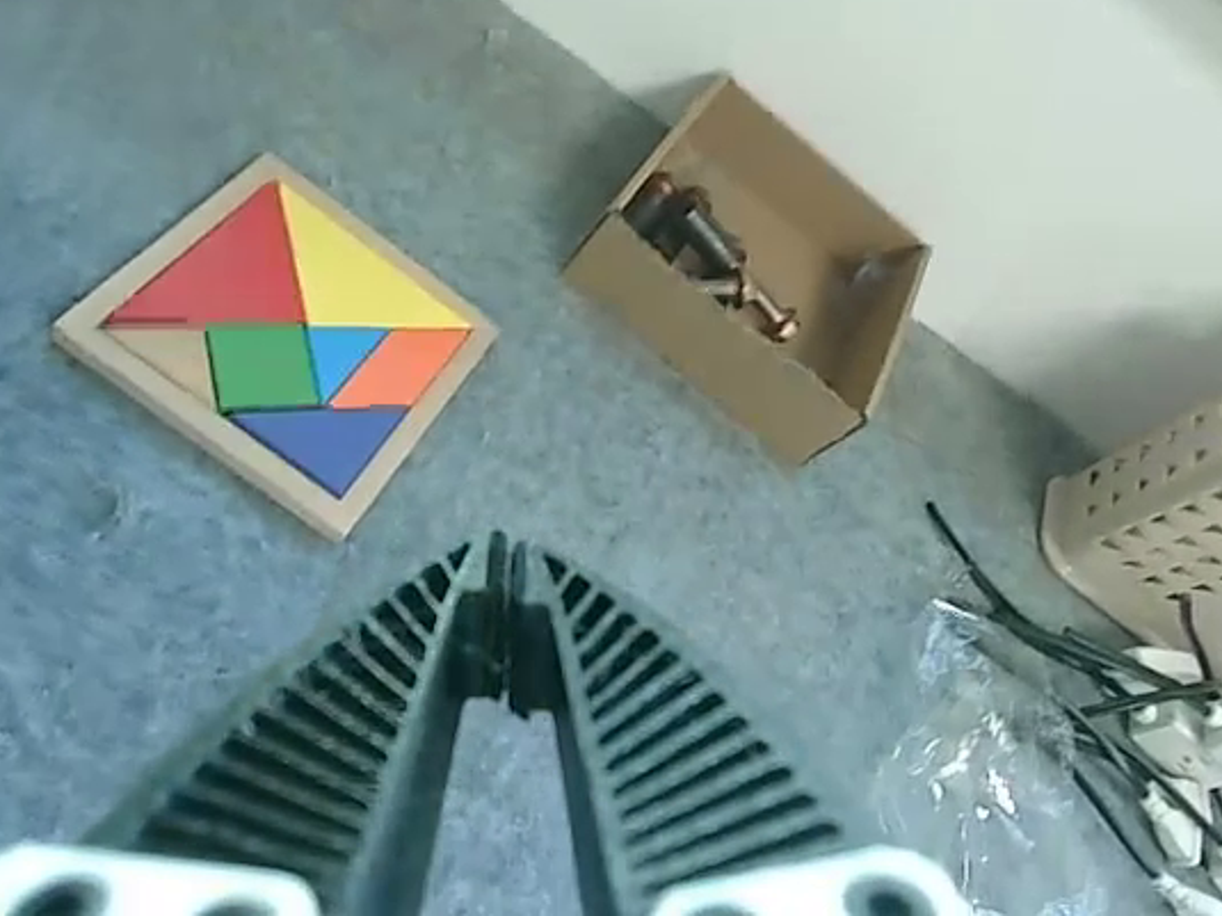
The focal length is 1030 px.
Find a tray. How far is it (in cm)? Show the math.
Pixel: (122, 352)
Opposite edges: (154, 240), (419, 439)
Size in the image = sqrt((419 - 154)^2 + (439 - 240)^2) = 331 px
Actual size: about 12.1 cm
Distance = focal length * actual size / size in the image = 1030 * 12.1 / 331 = 37.7 cm
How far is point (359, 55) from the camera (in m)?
0.487
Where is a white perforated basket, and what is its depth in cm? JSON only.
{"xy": [1191, 519], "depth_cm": 50.2}
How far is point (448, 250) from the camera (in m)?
0.456
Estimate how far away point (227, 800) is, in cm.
8.3
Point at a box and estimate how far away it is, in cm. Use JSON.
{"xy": [759, 295], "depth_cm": 52.0}
